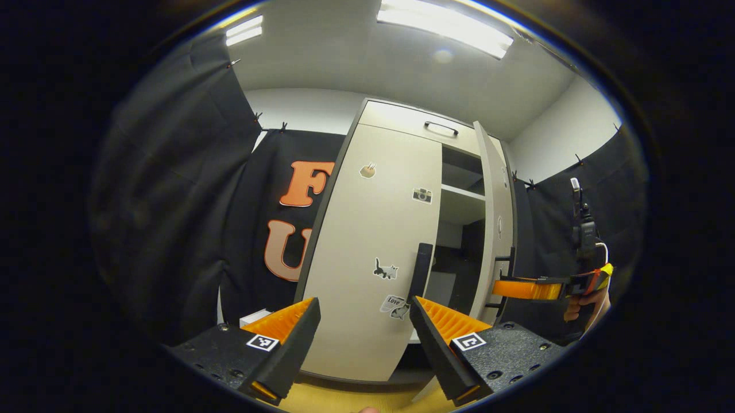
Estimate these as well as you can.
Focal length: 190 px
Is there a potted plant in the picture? No, there is no potted plant in view.
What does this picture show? A wide-angle view past black and orange gripper jaws shows a pale cabinet with one door open, with black cloth hung around it.
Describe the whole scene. A tall pale cabinet decorated with a few stickers stands in a room with black cloth hung along the walls and bright lights on the ceiling. Large orange letters are on the cloth to the left, and a hand holds another device with an orange finger on the right. The gripper's own black and orange jaws reach in from the bottom of the view.
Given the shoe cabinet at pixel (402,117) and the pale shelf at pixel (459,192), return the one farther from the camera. the shoe cabinet
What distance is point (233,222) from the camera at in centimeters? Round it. 75 cm
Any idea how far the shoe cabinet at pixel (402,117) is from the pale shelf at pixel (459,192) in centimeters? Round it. 31 cm
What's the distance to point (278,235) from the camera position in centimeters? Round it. 79 cm
